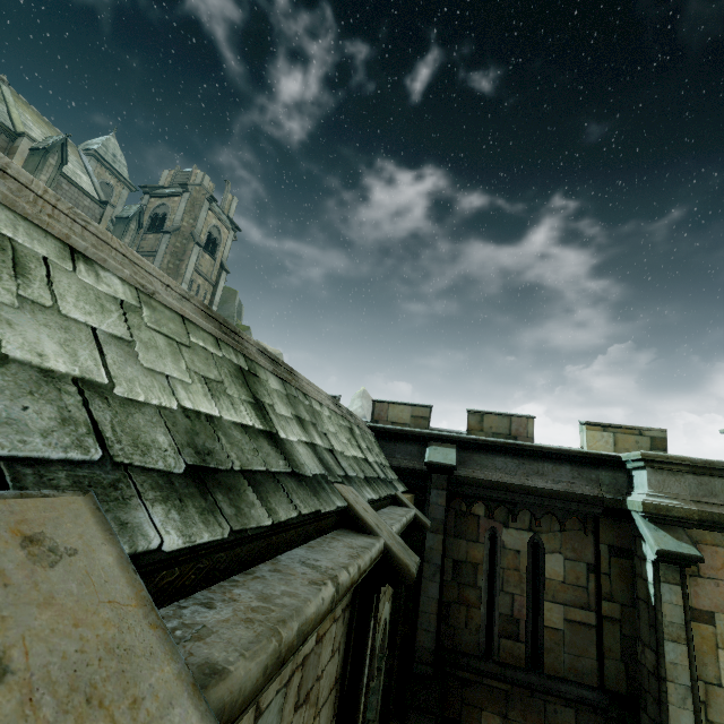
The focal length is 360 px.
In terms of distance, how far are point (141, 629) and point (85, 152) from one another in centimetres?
5112

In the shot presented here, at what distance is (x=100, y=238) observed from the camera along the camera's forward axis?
2.27m

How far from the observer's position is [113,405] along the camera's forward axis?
1559 mm

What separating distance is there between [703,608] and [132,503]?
10089 millimetres

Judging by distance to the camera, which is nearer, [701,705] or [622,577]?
[701,705]

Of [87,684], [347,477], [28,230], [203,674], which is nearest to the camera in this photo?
[87,684]

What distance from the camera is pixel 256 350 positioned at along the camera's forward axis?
415cm

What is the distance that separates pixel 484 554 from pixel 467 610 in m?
1.29

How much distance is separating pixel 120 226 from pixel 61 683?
32.9 metres

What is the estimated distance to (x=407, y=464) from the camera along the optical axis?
9.61 metres

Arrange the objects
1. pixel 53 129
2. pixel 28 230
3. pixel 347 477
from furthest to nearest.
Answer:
pixel 53 129
pixel 347 477
pixel 28 230

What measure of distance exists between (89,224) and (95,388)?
1.33 meters

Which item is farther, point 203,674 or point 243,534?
point 243,534

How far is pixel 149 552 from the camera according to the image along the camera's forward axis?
1219 millimetres

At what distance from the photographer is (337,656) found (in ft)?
10.1

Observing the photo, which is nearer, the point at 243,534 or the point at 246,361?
the point at 243,534

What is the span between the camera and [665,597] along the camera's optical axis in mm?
6914

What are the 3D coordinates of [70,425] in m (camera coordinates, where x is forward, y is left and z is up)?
(1.28, 1.03, -0.23)

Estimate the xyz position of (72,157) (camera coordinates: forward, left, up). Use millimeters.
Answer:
(29125, 23254, 16428)

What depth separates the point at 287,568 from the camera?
80.6 inches

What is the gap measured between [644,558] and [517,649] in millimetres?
3415

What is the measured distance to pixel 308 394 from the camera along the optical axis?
17.2ft

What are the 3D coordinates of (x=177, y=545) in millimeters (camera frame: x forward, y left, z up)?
(1330, 680, -675)
